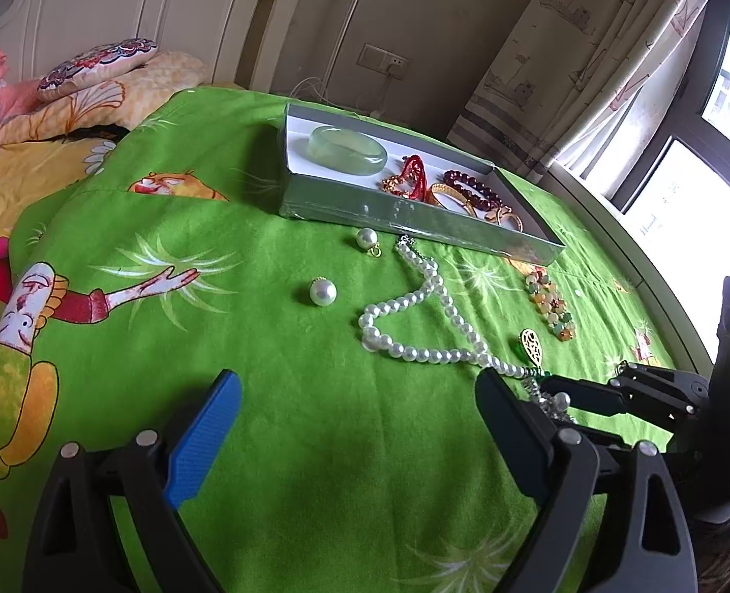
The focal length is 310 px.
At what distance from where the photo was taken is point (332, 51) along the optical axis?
77.5 cm

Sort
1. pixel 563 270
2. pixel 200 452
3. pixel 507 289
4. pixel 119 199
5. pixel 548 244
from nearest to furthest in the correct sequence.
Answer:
pixel 200 452 → pixel 119 199 → pixel 507 289 → pixel 548 244 → pixel 563 270

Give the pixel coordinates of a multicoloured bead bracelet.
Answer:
(551, 305)

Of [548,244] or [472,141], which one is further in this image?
[472,141]

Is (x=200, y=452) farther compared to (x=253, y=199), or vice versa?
(x=253, y=199)

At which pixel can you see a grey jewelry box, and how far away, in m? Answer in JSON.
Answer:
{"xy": [411, 213], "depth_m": 0.214}

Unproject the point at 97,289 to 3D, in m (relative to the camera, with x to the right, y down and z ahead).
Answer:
(-0.132, -0.002, 0.113)

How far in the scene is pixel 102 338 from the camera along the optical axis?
0.10 metres

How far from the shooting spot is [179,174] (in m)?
0.19

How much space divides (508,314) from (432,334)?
81 millimetres

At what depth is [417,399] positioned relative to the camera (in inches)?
5.77

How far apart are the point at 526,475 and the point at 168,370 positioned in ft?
0.45

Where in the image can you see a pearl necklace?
[426,320]

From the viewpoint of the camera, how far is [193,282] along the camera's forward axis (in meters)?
0.14

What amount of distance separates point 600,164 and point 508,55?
438mm

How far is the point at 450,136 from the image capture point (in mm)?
877

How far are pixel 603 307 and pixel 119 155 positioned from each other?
0.53m

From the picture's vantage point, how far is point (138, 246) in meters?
0.14

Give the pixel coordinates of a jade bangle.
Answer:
(347, 150)

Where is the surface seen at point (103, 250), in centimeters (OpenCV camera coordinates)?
(-14.4, -2.4, 12.6)

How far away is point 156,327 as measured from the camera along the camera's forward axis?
0.390 ft
